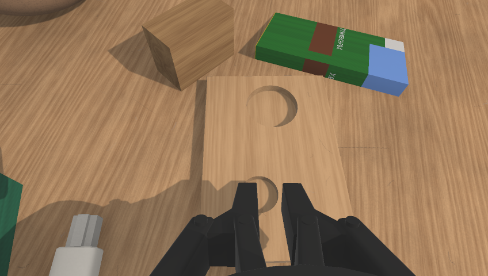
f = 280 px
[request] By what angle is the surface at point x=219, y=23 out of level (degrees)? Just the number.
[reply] 90
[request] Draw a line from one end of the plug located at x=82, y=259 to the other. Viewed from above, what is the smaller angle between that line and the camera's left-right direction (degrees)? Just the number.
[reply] 89
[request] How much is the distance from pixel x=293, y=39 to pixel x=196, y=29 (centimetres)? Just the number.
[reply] 7.5
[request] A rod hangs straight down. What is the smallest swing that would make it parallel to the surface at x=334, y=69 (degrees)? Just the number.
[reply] 0
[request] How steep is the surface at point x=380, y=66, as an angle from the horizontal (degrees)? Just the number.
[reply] 13
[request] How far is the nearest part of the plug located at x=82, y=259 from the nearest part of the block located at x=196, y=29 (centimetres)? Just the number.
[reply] 9.0
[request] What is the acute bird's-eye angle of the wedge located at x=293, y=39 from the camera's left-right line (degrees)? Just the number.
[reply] 19
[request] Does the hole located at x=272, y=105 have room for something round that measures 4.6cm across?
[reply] no
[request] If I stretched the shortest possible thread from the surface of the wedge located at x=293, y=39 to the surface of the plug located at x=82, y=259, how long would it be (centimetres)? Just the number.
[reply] 14.0
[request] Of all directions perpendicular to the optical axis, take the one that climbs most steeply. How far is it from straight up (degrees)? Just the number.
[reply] 60
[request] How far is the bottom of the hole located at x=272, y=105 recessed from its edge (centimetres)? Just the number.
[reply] 0.5
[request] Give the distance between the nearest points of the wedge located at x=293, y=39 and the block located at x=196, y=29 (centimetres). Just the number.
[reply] 1.5
